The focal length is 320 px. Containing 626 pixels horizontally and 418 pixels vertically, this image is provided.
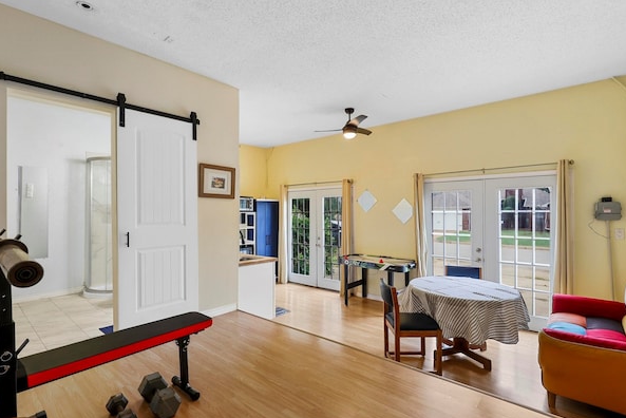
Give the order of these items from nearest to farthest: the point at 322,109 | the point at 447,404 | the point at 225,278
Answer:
the point at 447,404, the point at 225,278, the point at 322,109

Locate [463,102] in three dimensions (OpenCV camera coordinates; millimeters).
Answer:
(2041, -1434, 4285)

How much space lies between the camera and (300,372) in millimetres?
2194

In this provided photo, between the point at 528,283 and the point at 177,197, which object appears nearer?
the point at 177,197

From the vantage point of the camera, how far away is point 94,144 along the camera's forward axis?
528 cm

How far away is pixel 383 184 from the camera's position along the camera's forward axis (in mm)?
5499

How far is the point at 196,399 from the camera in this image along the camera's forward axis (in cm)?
187

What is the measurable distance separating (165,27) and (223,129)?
125 cm

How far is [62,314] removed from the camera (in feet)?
12.8

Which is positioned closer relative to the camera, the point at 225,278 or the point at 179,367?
the point at 179,367

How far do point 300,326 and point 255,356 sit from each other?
1.89m

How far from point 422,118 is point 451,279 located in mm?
2629

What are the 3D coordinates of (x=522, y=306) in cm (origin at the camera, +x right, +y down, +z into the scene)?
(190, 89, 289)

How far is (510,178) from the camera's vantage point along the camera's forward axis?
4.20m

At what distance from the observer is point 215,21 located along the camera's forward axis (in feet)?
8.07

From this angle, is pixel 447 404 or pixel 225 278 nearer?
pixel 447 404

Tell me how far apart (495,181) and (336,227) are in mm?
2952

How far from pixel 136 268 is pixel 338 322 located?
2664mm

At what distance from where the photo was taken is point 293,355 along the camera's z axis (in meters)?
2.44

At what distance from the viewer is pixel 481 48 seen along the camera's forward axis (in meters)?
2.81

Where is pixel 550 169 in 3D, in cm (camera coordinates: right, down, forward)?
(292, -49, 388)

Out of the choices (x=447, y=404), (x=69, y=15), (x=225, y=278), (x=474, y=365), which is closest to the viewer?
(x=447, y=404)

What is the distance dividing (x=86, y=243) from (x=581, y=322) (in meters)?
6.56
